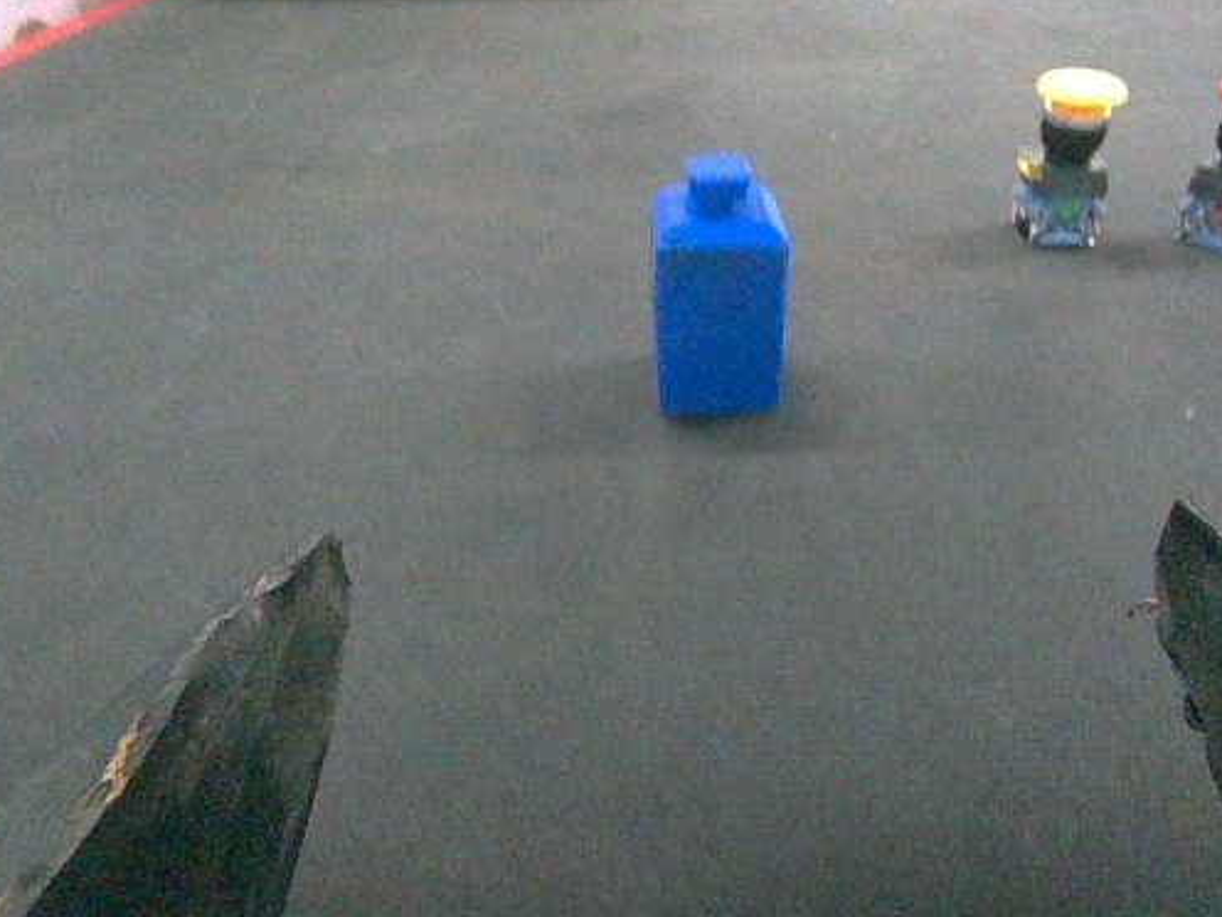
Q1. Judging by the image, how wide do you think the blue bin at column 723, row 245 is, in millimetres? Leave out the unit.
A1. 46

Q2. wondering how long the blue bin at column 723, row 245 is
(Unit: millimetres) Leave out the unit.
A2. 96

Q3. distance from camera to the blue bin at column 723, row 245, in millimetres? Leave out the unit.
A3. 342

